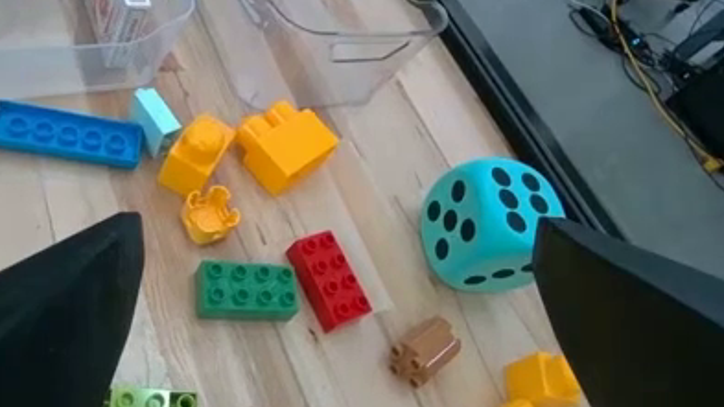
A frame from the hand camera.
<question>If a sheet slid horizontally across the camera's lens and covered the cyan die @ (489, 201) before the green brick @ (245, 291), which side did it come in from, right or left?</question>
<answer>right</answer>
<question>Shifting my gaze from the long blue brick @ (41, 131) to the green brick @ (245, 291) in this shot, do my eyes move left or right?</question>
<answer>right</answer>
<question>Pushing the cyan die @ (489, 201) over toward the long blue brick @ (41, 131): right or left, camera view?</question>
<answer>left</answer>
